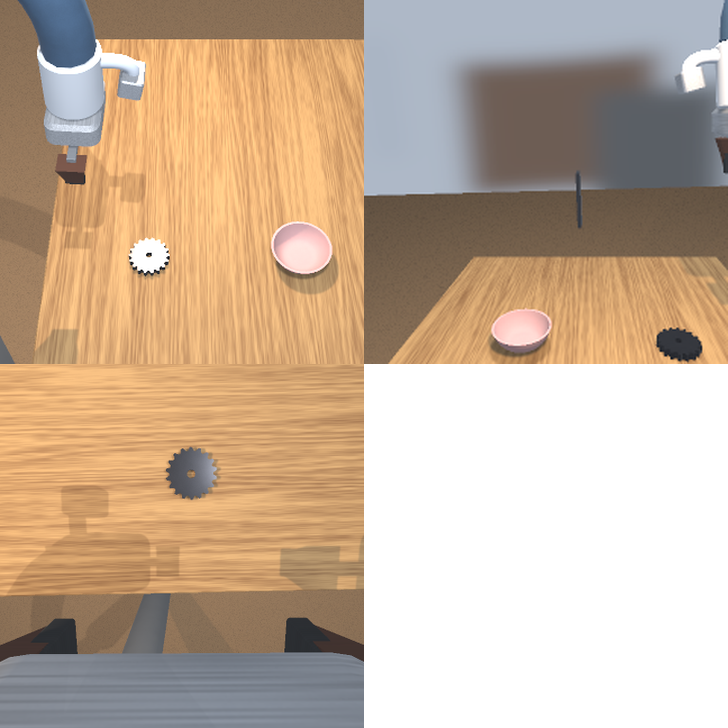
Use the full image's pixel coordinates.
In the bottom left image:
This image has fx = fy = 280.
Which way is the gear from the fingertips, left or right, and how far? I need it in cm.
About 1.8 cm to the right, I think.

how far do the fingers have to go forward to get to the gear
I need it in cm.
It's 20.9 cm.

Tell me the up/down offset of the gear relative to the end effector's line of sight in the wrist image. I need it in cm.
Looks like 8.8 cm up.

